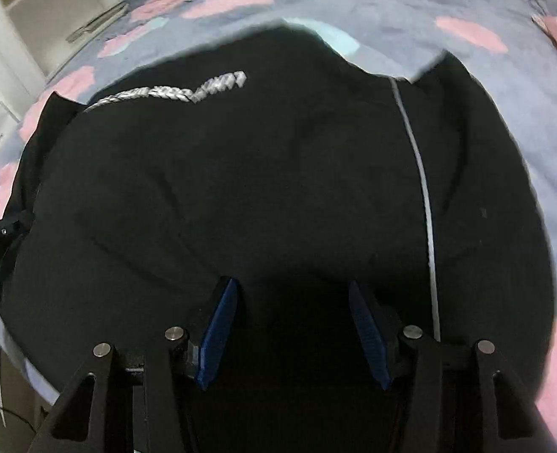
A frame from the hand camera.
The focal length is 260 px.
For this image, determine the depth of the spot at (467, 322). Give it in centimeters. Number only. 8.7
In terms of distance from the camera, does the spot at (322, 273) exceed the spot at (179, 102)? Nope
Which is farther away in this picture, the spot at (241, 88) or the spot at (359, 319)? spot at (241, 88)
How much distance separates the camera from the spot at (325, 341) in centimeters? Number only. 9.9
Could you estimate how far the spot at (271, 383) is from the camera in centimeters? Number only. 9.3
Based on this photo, what's the distance between the spot at (179, 102) and the spot at (241, 88) in centimeters? Number only. 4.0
